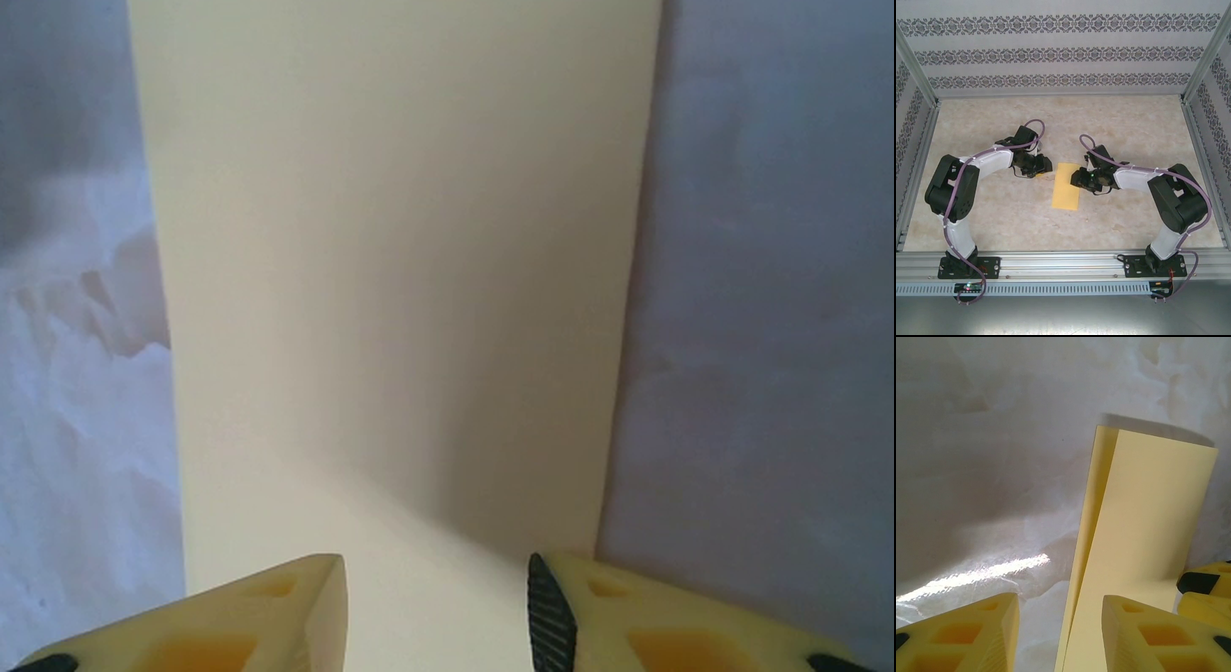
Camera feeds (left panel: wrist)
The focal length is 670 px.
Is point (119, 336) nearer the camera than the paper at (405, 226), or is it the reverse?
The paper at (405, 226).
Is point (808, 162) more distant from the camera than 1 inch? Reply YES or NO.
YES.
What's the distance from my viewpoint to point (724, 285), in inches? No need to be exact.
Approx. 3 inches.
